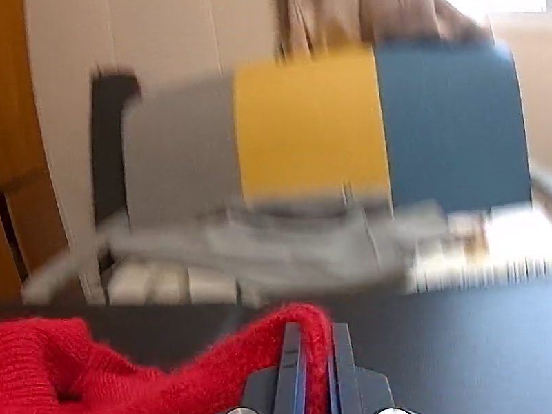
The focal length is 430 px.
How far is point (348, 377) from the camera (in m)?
0.09
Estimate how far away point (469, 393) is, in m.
0.34
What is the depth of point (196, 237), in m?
0.97
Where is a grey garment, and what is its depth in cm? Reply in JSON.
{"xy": [280, 249], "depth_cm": 90.3}
